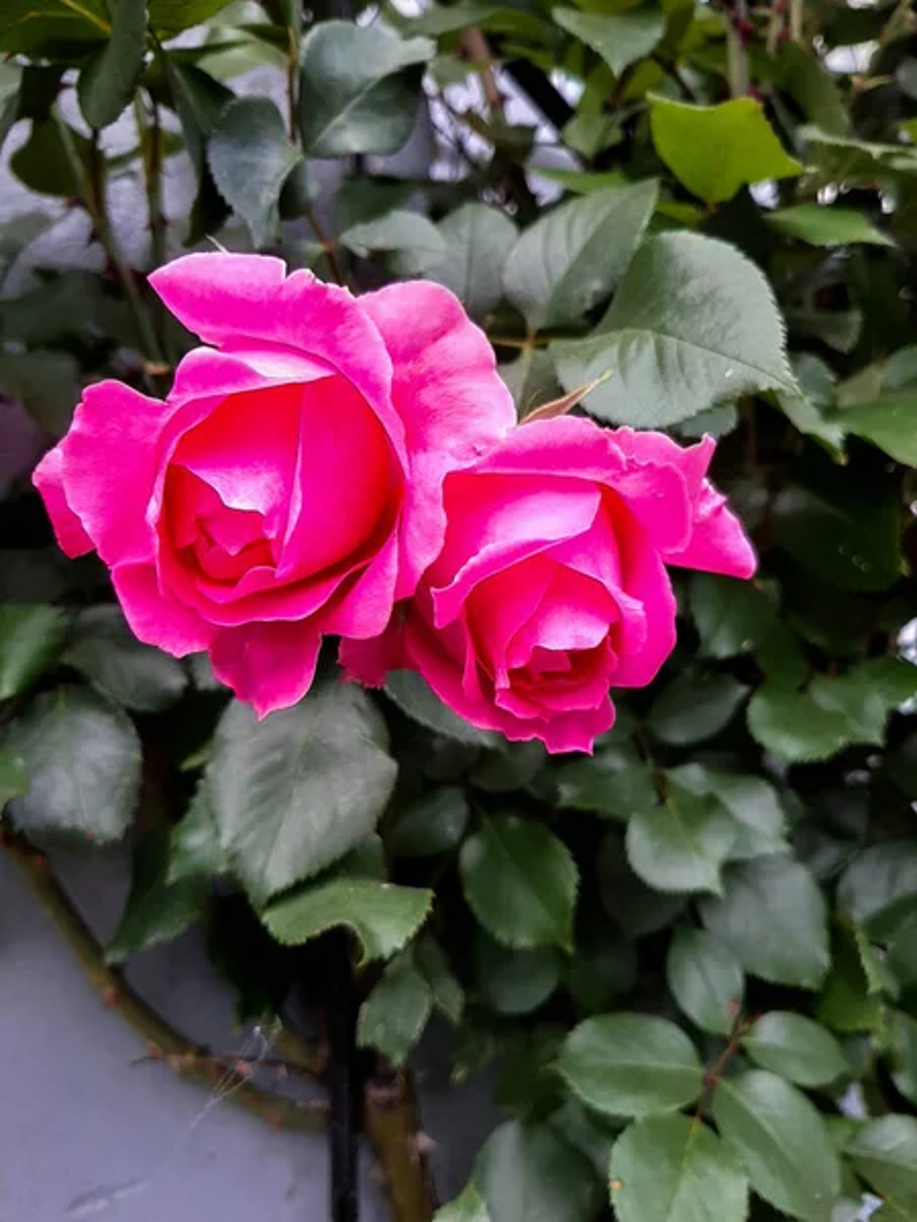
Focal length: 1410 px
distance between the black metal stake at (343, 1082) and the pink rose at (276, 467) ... 25.8 cm
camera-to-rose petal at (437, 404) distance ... 27.5 cm
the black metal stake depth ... 45.3 cm
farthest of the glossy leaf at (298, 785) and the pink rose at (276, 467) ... the glossy leaf
